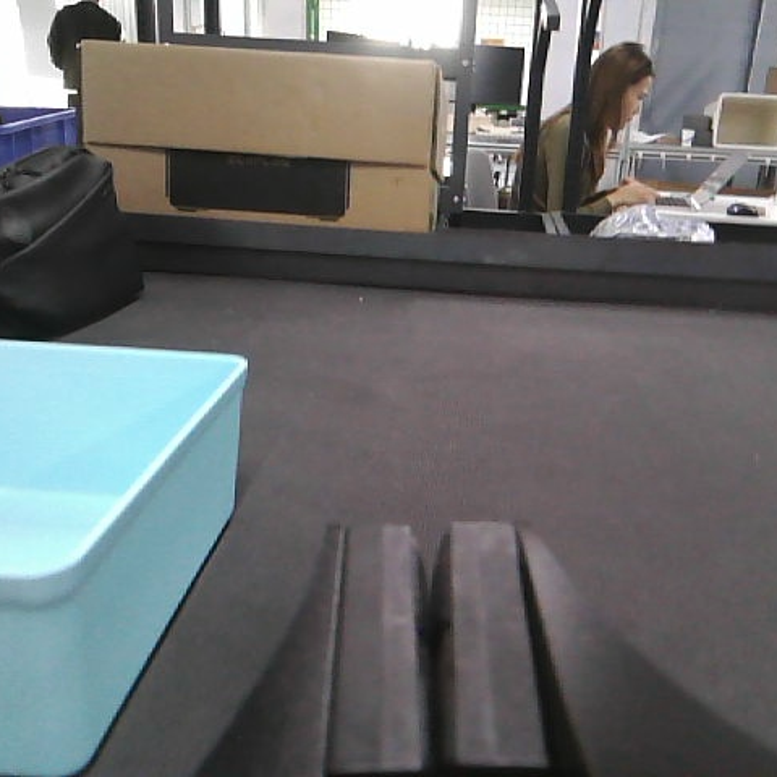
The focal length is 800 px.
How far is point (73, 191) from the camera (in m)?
0.906
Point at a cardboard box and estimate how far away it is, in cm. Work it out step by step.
Pixel: (217, 133)
Edge pixels: (83, 125), (443, 147)
Span in the image = √((443 − 83)² + (147 − 125)²) = 361 px
Actual span ≈ 48.7 cm
Depth = focal length × actual span / span in the image = 800 × 48.7 / 361 = 107.9 cm
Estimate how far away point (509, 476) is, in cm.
58.2
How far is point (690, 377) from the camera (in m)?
0.798
